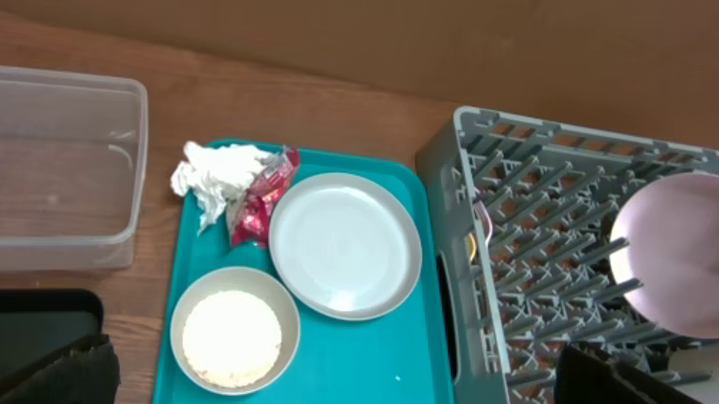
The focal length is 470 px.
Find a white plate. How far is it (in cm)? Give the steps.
Location: (344, 236)
Edges: (271, 222), (418, 271)
Span in the image = sqrt((418 - 271)^2 + (271 - 222)^2) = 155 px
True span ≈ 18.7 cm
Distance from the camera = focal length * true span / span in the image = 470 * 18.7 / 155 = 56.7 cm
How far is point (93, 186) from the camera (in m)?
0.516
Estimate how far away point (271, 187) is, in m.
0.527
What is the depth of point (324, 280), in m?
0.530
